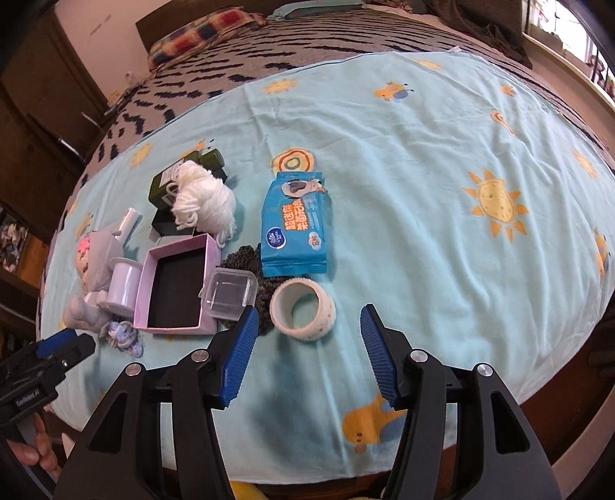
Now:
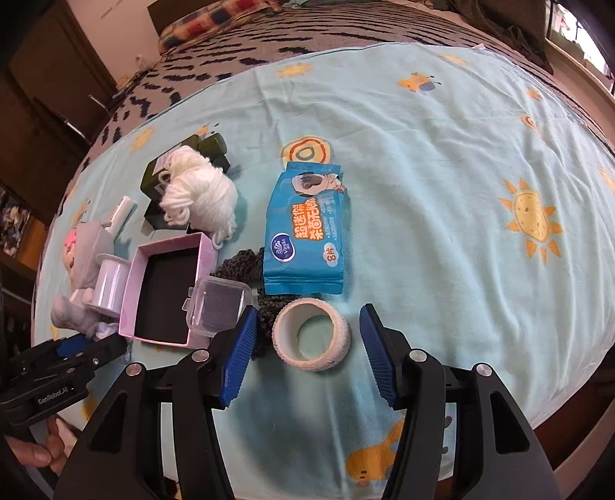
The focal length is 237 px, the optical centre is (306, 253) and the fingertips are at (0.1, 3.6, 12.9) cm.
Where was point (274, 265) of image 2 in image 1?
[269, 252]
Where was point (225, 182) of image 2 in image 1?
[225, 190]
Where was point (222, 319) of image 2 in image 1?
[230, 302]
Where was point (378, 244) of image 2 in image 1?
[355, 232]
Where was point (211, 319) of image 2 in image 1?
[220, 303]
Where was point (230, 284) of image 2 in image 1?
[236, 273]
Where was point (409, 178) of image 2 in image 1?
[381, 178]
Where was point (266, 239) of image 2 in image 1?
[262, 232]
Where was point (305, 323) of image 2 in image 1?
[298, 301]
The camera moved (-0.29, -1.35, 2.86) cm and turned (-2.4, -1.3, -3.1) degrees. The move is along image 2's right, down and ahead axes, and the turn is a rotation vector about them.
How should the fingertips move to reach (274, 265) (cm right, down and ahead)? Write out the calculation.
Same point in image 1: (269, 252)
Lens distortion: small
With the camera's turn undone = (269, 252) rotated by (2.4, 1.3, 3.1) degrees = (275, 240)
Parallax in y = 240 - 265 = -25 px
Pixels from centre = 240 - 253 = -13 px
Depth = (focal length · move down - pixels from centre · move ahead) / parallax = (237 · (-1.35) - (-13) · 2.86) / (-25) = (-319.95 - (-37.18)) / (-25) = -282.77 / (-25) = 11.3 cm
Right of the camera = (x - centre x) · depth / focal length = (274 - 306) · 11.3 / 237 = -1.5 cm
Down from the camera = (y - centre y) · depth / focal length = (265 - 253) · 11.3 / 237 = 0.6 cm
Offset = (right, down, depth) - fingertips = (-1.5, 0.6, 11.3) - (0.1, 3.6, 12.9) = (-1.6, -3.0, -1.6) cm
Would the fingertips close on that exact spot? no
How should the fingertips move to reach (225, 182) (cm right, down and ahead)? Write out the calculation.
Same point in image 1: (225, 190)
Lens distortion: small
With the camera's turn undone = (225, 190) rotated by (2.4, 1.3, 3.1) degrees = (234, 176)
Parallax in x = 234 - 225 = 9 px, too small to triangulate
Estimated depth ≈ 15.3 cm
Right of the camera ≈ -5.7 cm
Down from the camera ≈ -4.9 cm
Offset = (right, down, depth) - fingertips = (-5.7, -4.9, 15.3) - (0.1, 3.6, 12.9) = (-5.8, -8.5, 2.4) cm
Would the fingertips close on that exact spot? no
